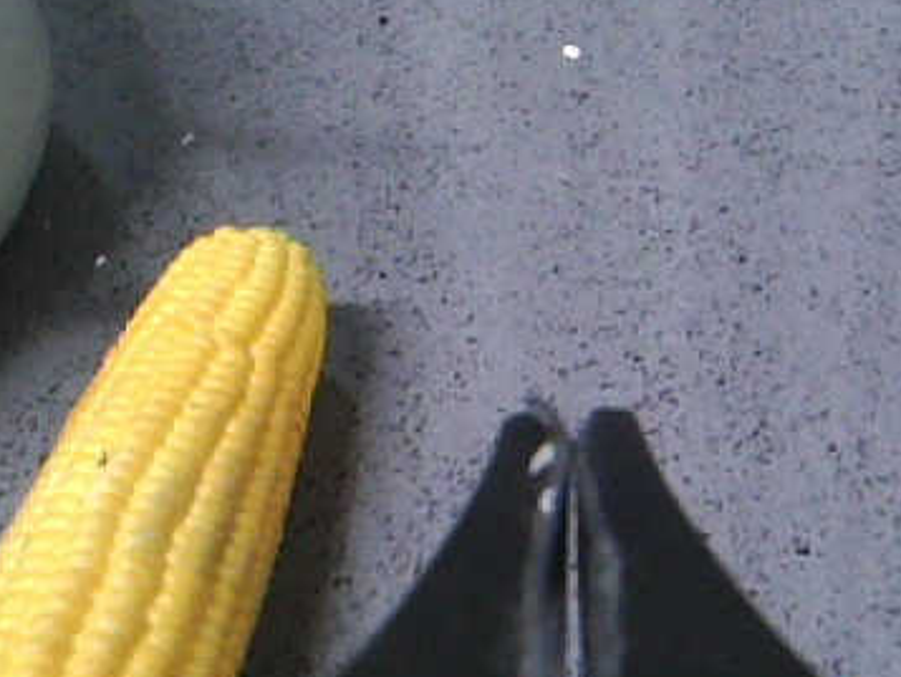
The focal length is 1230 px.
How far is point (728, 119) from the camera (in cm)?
36.4
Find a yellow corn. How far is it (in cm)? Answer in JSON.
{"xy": [84, 670], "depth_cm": 19.6}
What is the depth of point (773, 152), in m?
0.352
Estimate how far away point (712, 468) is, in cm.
27.3
